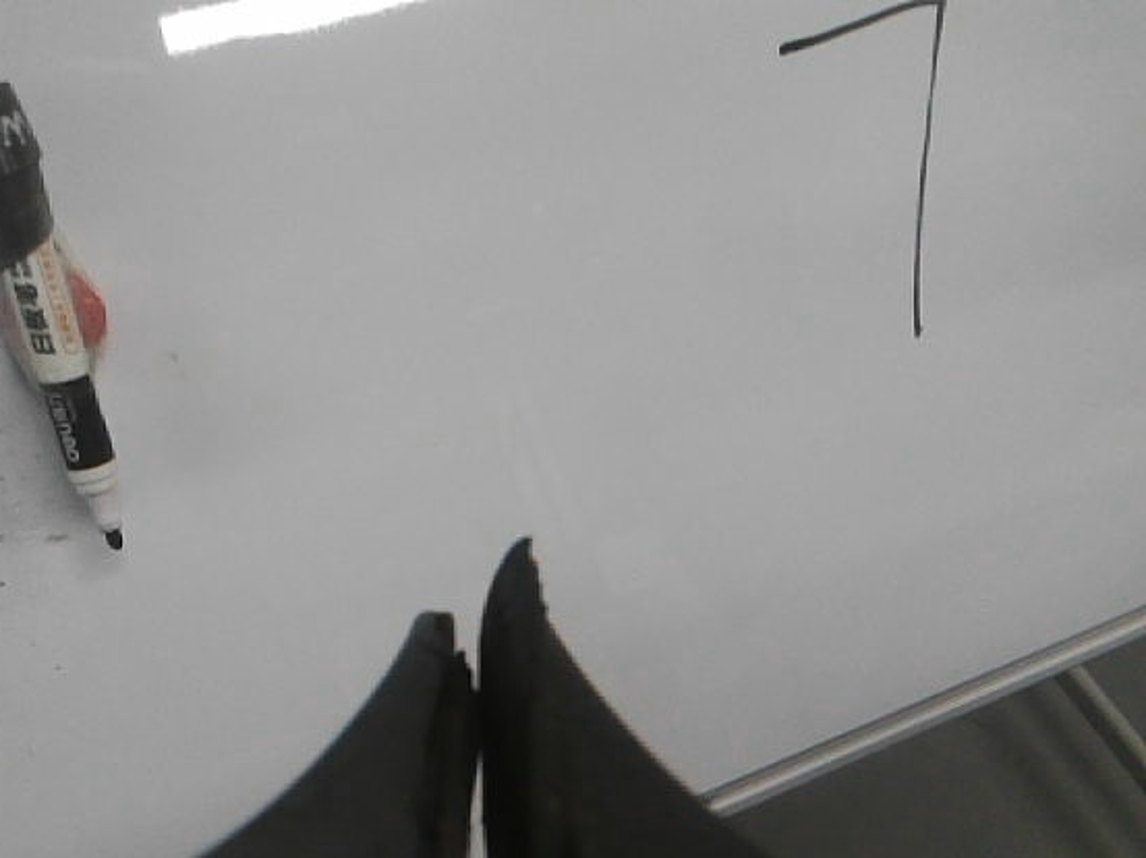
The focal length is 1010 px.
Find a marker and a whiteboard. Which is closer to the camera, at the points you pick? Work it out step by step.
Marker: at (52, 311), depth ≈ 29.5 cm
Whiteboard: at (463, 274), depth ≈ 35.6 cm
Comparison: 29.5 < 35.6
Closer: marker
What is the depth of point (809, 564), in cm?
44.6
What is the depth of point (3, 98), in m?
0.273
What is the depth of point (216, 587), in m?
0.364
